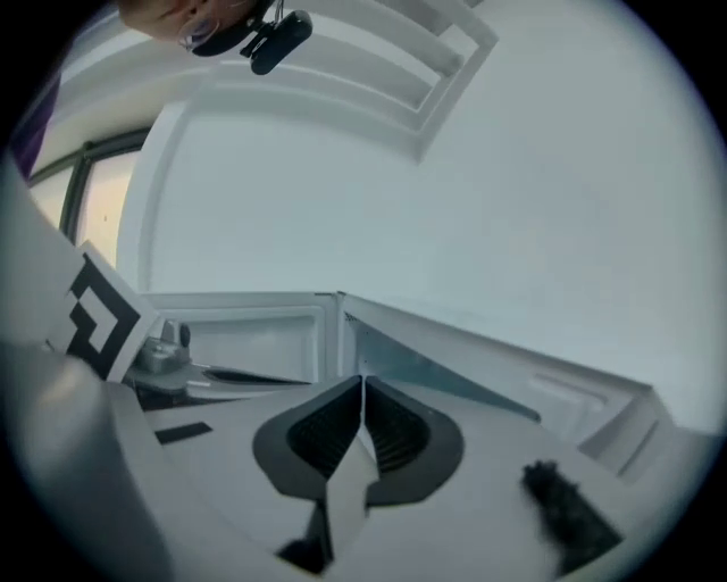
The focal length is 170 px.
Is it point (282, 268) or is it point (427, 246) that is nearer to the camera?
point (282, 268)

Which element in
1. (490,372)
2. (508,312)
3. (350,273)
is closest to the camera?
(490,372)

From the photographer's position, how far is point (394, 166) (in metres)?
0.588

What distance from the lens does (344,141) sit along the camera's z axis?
1.639ft

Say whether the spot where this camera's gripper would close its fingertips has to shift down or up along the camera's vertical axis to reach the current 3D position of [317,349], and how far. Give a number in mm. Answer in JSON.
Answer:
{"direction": "down", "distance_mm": 49}

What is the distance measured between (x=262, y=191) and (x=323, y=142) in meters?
0.272

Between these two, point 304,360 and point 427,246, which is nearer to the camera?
point 304,360

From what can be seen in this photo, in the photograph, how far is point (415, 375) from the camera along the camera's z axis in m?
0.407

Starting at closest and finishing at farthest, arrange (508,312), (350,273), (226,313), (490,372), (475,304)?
(490,372) < (226,313) < (508,312) < (475,304) < (350,273)

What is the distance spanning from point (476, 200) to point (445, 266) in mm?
221

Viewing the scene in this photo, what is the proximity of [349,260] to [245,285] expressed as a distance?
0.319 meters

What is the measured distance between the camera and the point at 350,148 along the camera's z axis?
51.1 centimetres

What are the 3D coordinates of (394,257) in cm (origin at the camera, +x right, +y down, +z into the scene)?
(10.8, -12.4, 61.5)

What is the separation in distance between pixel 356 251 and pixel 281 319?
36.5 centimetres

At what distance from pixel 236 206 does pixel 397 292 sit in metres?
0.594

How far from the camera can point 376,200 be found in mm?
569

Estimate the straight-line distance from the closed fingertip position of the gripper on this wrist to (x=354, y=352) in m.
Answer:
0.220

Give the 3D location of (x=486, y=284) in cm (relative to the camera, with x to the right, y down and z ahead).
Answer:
(31.5, -1.7, 39.0)

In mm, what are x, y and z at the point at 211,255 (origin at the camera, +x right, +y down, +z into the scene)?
(-427, -100, 378)

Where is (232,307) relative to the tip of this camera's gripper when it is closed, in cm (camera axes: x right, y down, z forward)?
(-17.8, -3.0, 9.7)

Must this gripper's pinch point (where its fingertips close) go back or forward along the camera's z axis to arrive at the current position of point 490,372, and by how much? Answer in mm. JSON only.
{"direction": "back", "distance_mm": 26}

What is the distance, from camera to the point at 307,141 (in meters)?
0.448

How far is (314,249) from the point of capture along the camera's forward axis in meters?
0.499

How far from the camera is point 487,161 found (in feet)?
1.190

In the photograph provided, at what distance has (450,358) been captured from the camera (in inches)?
4.21

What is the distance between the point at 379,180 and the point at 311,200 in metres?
0.270

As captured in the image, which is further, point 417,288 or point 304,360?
point 417,288
